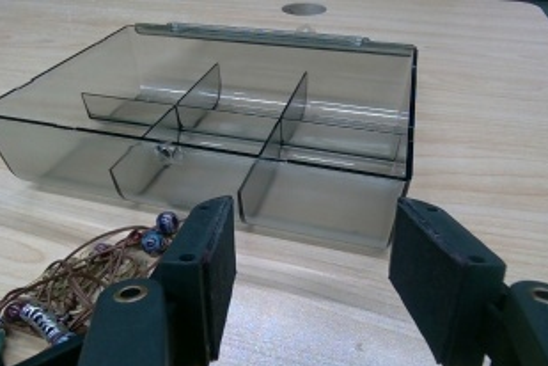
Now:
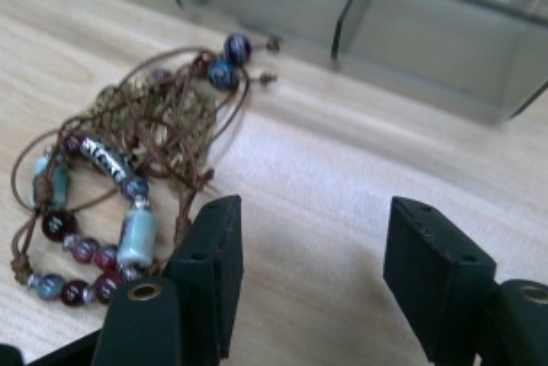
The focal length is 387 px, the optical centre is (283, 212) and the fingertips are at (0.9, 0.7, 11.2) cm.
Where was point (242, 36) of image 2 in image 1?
[170, 213]
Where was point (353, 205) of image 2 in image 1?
[270, 335]
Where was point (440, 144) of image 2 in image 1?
[340, 276]
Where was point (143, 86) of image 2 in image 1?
[86, 258]
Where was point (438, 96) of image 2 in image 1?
[334, 240]
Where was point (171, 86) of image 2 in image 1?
[109, 256]
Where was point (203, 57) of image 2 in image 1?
[138, 231]
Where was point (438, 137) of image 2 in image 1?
[338, 271]
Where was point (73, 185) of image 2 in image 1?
[8, 350]
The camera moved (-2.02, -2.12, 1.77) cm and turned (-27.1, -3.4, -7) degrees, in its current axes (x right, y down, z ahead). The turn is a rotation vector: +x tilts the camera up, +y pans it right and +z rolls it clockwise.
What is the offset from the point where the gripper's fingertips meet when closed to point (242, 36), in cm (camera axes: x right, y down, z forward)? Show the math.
Same point in image 1: (170, 213)
Lens distortion: small
Corrected for the turn = (170, 213) rotated by (27.1, 3.4, 7) degrees = (195, 2)
Shift in x = 195 − 242 = -47 px
Pixels from centre = 195 − 283 = -88 px
Depth = (focal length × move right − pixels from centre × move ahead) ÷ shift = (387 × (-2.02) − (-88) × 1.77) ÷ (-47) = (-781.74 − (-155.76)) ÷ (-47) = -625.98 ÷ (-47) = 13.3 cm
Right of the camera = (x − centre x) × depth ÷ focal length = (242 − 283) × 13.3 ÷ 387 = -1.4 cm
Down from the camera = (y − centre y) × depth ÷ focal length = (36 − 212) × 13.3 ÷ 387 = -6.0 cm
Offset = (right, down, depth) − fingertips = (-1.4, -6.0, 13.3) − (0.9, 0.7, 11.2) = (-2.3, -6.7, 2.1) cm
Would the fingertips close on that exact spot? no
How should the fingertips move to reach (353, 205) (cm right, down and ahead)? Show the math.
Same point in image 1: (270, 335)
Lens distortion: small
Corrected for the turn = (270, 335) rotated by (27.1, 3.4, 7) degrees = (290, 147)
Shift in x = 290 − 353 = -63 px
Pixels from centre = 290 − 283 = 7 px
Depth = (focal length × move right − pixels from centre × move ahead) ÷ shift = (387 × (-2.02) − 7 × 1.77) ÷ (-63) = (-781.74 − 12.39) ÷ (-63) = -794.13 ÷ (-63) = 12.6 cm
Right of the camera = (x − centre x) × depth ÷ focal length = (353 − 283) × 12.6 ÷ 387 = 2.3 cm
Down from the camera = (y − centre y) × depth ÷ focal length = (205 − 212) × 12.6 ÷ 387 = -0.2 cm
Offset = (right, down, depth) − fingertips = (2.3, -0.2, 12.6) − (0.9, 0.7, 11.2) = (1.4, -0.9, 1.4) cm
Would the fingertips close on that exact spot? no
